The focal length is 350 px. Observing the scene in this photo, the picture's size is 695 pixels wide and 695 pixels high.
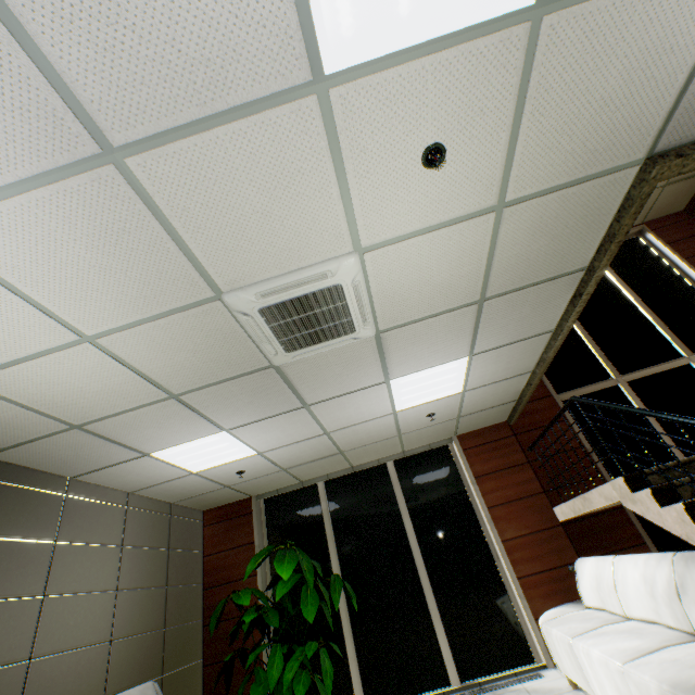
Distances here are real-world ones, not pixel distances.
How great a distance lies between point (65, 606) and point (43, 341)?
3235 millimetres

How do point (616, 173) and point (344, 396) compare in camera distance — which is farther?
point (344, 396)

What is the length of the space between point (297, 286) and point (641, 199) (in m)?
2.52

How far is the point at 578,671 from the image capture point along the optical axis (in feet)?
11.0

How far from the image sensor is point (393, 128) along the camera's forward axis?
1780 millimetres

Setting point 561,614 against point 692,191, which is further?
point 692,191

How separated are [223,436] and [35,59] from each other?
3.65 metres

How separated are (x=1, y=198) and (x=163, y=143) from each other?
815 mm

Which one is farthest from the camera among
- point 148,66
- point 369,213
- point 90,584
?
point 90,584

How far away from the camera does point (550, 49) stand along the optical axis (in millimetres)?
1652

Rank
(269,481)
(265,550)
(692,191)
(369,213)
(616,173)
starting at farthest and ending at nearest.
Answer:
(692,191) → (269,481) → (265,550) → (616,173) → (369,213)

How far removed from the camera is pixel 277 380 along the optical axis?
137 inches

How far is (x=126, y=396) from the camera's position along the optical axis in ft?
10.2

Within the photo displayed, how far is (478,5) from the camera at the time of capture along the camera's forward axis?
4.79 feet

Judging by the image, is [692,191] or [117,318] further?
[692,191]

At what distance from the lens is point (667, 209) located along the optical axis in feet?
26.3

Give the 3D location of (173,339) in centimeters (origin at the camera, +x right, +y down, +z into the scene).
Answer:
(-133, -6, 266)

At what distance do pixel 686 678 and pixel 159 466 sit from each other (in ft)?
16.6

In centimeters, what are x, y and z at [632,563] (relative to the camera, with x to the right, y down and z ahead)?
(265, 200, 323)

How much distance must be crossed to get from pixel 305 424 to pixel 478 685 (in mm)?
4286

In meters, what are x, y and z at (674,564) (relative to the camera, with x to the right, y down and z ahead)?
(2.51, 1.66, 2.67)

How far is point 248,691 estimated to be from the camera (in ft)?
16.9

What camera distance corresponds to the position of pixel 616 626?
3152 millimetres
